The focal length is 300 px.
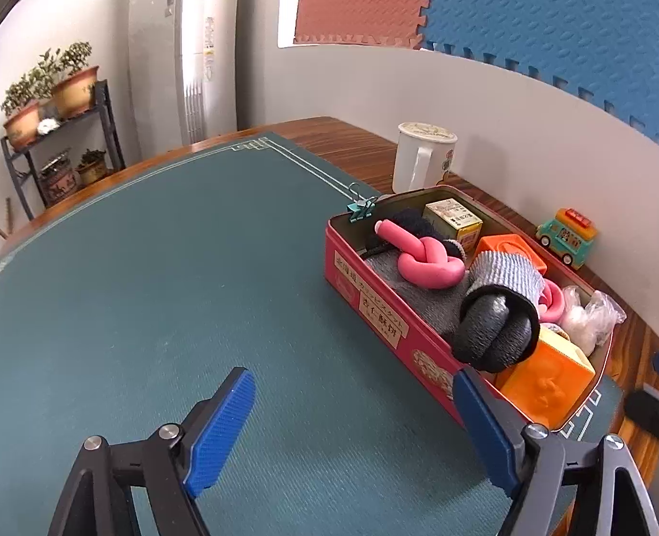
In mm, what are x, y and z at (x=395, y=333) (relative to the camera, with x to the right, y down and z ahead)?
(48, 47, 207)

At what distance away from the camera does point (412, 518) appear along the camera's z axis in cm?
12.9

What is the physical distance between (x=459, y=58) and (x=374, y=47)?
9.56 inches

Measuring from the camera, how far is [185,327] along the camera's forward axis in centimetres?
24.0

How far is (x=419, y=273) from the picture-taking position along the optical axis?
0.647ft

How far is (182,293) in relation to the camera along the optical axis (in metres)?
0.271

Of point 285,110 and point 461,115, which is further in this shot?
point 285,110

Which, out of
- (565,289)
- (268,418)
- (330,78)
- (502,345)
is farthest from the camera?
(330,78)

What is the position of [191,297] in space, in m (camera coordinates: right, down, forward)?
(-0.135, 0.027, 0.266)

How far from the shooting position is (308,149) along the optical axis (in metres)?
0.558

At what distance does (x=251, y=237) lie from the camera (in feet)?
1.102

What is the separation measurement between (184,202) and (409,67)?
0.494m

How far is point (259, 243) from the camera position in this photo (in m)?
0.326

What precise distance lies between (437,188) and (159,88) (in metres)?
1.278

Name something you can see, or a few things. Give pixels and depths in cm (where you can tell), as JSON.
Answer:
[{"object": "white mug", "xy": [420, 158], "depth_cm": 34.2}, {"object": "plant shelf", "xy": [59, 143]}, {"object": "clear plastic bag", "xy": [589, 317]}, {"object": "teal binder clip", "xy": [360, 208], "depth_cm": 26.7}, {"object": "orange cube", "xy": [550, 379], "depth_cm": 13.7}, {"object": "small yellow-white box", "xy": [452, 220], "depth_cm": 28.0}]

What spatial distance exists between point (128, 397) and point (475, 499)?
272mm

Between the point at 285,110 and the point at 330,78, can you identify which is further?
the point at 285,110

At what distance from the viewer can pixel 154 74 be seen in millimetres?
911
